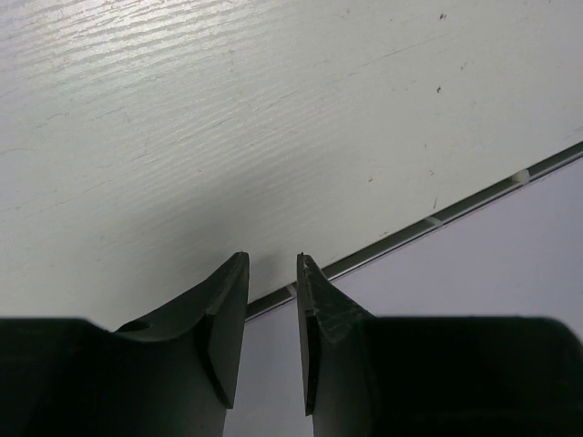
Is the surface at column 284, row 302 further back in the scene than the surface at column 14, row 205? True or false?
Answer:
True
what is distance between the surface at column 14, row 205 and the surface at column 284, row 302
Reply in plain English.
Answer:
That's roughly 13.7cm.
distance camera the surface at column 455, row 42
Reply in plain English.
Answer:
Looks like 18.6cm.
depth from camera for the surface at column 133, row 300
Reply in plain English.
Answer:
Roughly 17.9cm from the viewpoint.
